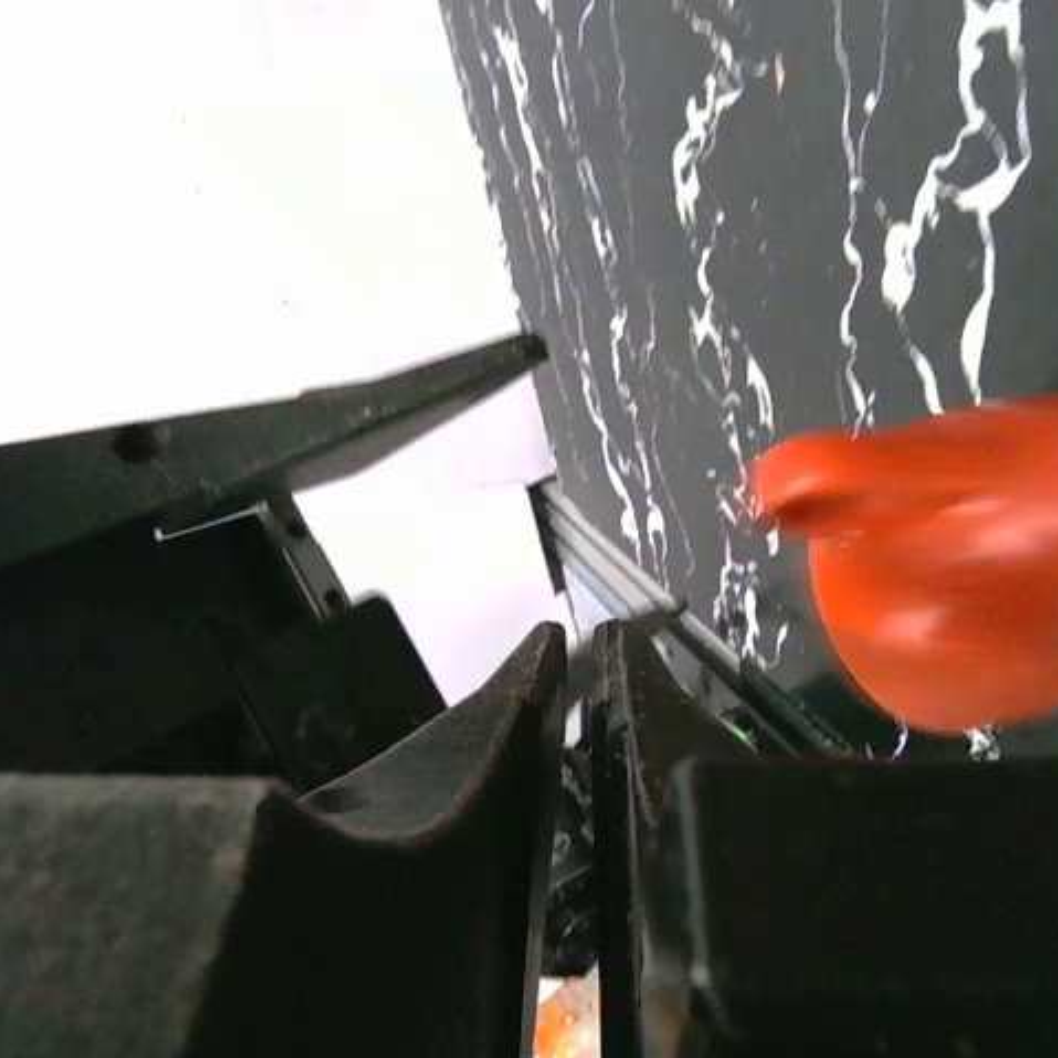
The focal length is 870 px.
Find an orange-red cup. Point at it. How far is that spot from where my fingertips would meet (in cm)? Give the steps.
Where the fingertips would meet: at (581, 636), depth ≈ 14.9 cm
Orange-red cup: at (1012, 553), depth ≈ 12.9 cm
Forward = object depth − fingertip depth = 12.9 − 14.9 = -2.0 cm
Right of the fingertips ≈ 6.5 cm
Down from the fingertips ≈ -1.5 cm
Distance = √(forward² + right² + down²) = √((-2.0)² + 6.5² + (-1.5)²) = 7.0 cm
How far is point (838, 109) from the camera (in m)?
0.211
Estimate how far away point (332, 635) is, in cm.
20.3
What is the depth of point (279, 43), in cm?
47.2
